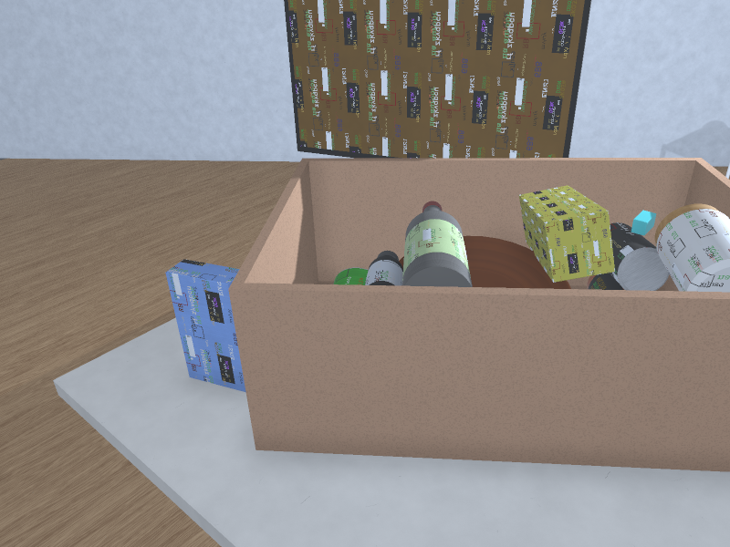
Q: how far away is the monitor @ x=435, y=77 from the camera in this shot
Measure in centimetres. Number only.
A: 100.8
Q: Depth to the box @ x=206, y=322, please. Measure in centimetres. Number only.
A: 73.4
Q: is pixel x=505, y=180 more distant from the lens than pixel x=626, y=399
Reply YES or NO.
A: YES
Q: Looking at this photo, what's the depth of the can @ x=636, y=260, in centimetres? Number only.
A: 75.0
Q: Less than 50 centimeters from the camera: is that where pixel x=354, y=30 is? Reply YES or NO.
A: NO
Q: In three-dimensional space, how far apart are the can @ x=636, y=260 and the monitor @ x=435, y=77, in centimetres? Number only.
A: 47.2
Q: whats closer to the camera pixel x=510, y=344 or pixel x=519, y=153
A: pixel x=510, y=344
